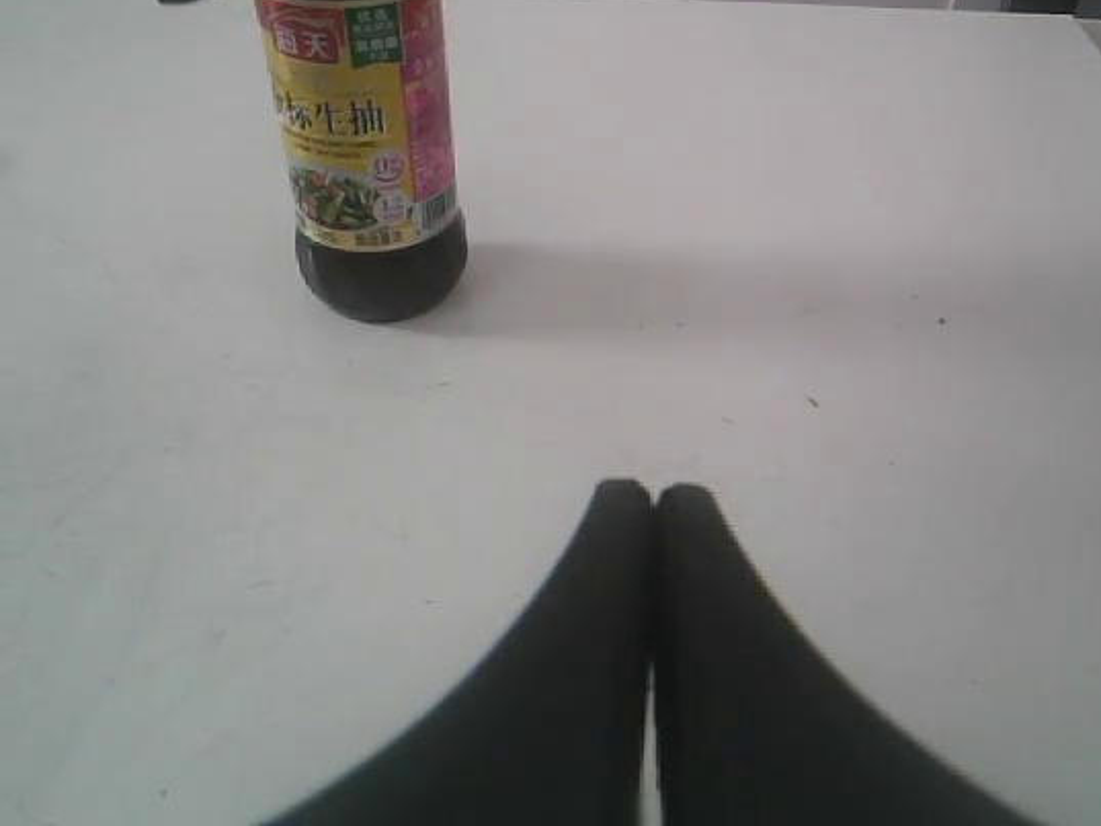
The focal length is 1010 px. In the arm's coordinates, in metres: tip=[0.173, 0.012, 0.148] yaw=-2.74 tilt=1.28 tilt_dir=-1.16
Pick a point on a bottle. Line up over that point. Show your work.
Bottle: at (365, 130)
Spot straight below the gripper: below the picture
Offset right in the picture ~ -0.095 m
Offset up in the picture ~ 0.231 m
Picture right, in the arm's axes = (cos(yaw), sin(yaw)) = (cos(-2.74), sin(-2.74)) = (-0.920, -0.391)
Picture up, in the arm's axes = (-sin(yaw), cos(yaw)) = (0.391, -0.920)
Move = offset right * picture right + offset up * picture up = -0.095 * (-0.920, -0.391) + 0.231 * (0.391, -0.920) = (0.178, -0.175) m
Target = tip + move = (0.173, 0.012) + (0.178, -0.175) = (0.351, -0.163) m
Distance to move = sqrt(0.178**2 + (-0.175)**2) = 0.250 m
Lined up already (within 0.02 m)? 0.250 >= 0.02, so no
